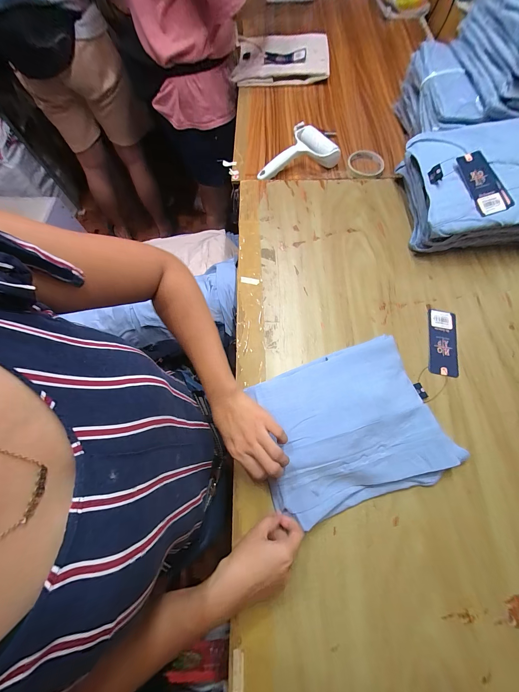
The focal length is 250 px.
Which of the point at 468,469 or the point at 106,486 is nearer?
the point at 106,486

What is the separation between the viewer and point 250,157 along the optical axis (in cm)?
62.8

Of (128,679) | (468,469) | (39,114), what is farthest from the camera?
(39,114)

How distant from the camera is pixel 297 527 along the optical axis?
31.8 centimetres

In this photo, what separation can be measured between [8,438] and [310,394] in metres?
0.31

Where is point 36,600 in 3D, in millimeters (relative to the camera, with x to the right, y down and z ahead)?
(-121, 138, 139)

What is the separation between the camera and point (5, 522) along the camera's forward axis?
0.445 feet

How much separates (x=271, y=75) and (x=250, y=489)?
108.0cm

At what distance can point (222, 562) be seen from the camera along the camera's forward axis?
0.28m

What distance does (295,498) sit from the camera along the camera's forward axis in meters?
0.33

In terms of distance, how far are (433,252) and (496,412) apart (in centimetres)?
30.5

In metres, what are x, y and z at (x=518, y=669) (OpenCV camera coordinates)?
(0.297, 0.371, 0.293)

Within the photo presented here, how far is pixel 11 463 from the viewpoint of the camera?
0.465ft

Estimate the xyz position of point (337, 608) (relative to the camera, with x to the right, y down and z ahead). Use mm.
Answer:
(96, 323, 314)

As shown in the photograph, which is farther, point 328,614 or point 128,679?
point 328,614

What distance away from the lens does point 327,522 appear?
13.62 inches

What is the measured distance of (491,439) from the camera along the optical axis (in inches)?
14.87

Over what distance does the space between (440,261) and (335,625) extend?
59.8 cm

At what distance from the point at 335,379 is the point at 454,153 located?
18.36 inches

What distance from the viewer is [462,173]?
0.45m

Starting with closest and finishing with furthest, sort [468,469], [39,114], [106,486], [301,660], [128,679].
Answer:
[106,486], [128,679], [301,660], [468,469], [39,114]

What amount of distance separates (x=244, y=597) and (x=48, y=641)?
0.599ft

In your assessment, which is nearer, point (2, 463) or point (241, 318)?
point (2, 463)
